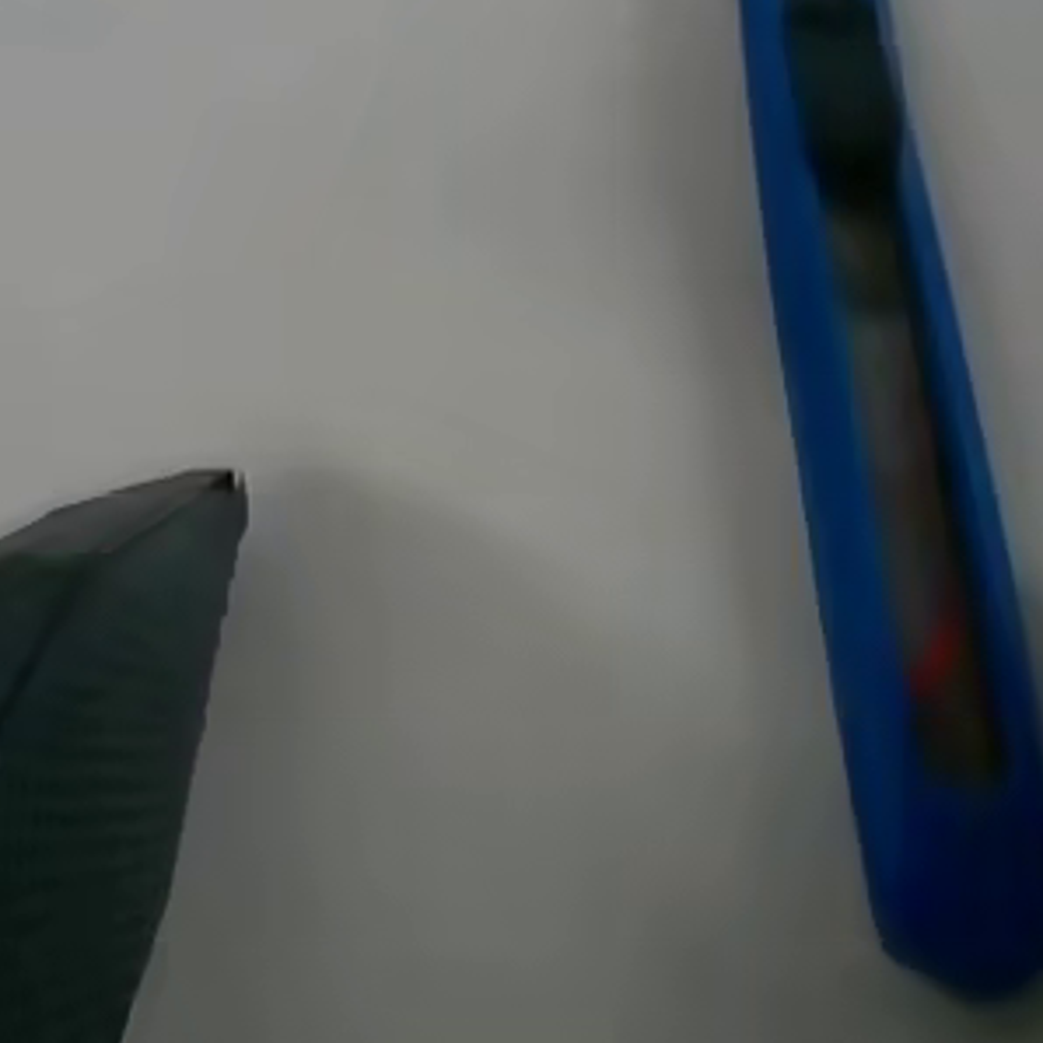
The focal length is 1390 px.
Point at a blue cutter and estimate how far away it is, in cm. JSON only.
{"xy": [971, 876], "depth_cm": 9.7}
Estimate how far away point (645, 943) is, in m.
0.099
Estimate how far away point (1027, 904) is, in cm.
9.7
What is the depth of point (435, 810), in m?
0.103
